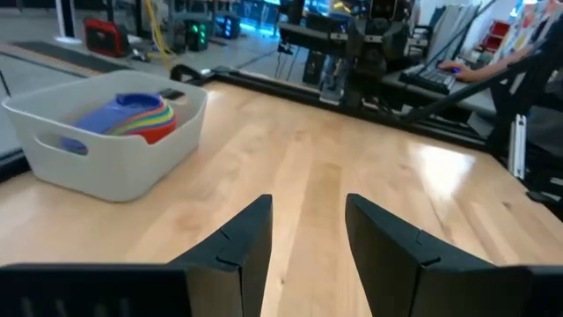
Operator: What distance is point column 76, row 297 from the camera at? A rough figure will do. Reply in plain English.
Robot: The depth of point column 76, row 297 is 0.04m.
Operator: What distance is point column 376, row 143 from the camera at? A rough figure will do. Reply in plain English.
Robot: The depth of point column 376, row 143 is 0.61m.
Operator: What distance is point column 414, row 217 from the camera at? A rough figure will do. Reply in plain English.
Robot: The depth of point column 414, row 217 is 0.39m.
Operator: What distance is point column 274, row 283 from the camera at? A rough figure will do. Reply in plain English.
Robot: The depth of point column 274, row 283 is 0.25m.
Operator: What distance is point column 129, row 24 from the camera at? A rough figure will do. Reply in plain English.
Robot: The depth of point column 129, row 24 is 3.81m.
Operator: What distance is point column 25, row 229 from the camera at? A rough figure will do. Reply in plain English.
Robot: The depth of point column 25, row 229 is 0.25m.
